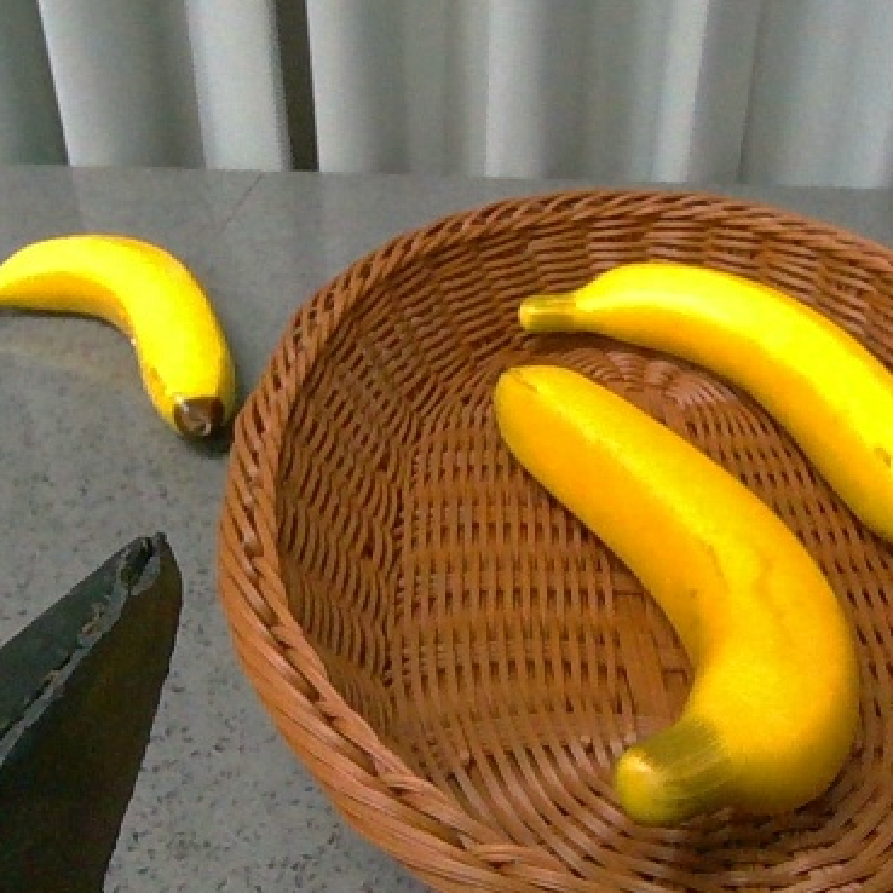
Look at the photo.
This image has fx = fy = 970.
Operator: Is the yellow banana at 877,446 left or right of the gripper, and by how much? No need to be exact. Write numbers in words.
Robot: One hundred twenty-four millimetres to the right
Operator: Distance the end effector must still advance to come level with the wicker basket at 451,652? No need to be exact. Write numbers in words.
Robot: One hundred thirteen millimetres
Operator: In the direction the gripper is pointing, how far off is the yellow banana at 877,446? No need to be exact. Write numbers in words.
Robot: One hundred seventy-one millimetres
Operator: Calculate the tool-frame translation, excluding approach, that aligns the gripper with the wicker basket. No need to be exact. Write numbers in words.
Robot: Eleven millimetres to the left / one hundred forty millimetres down
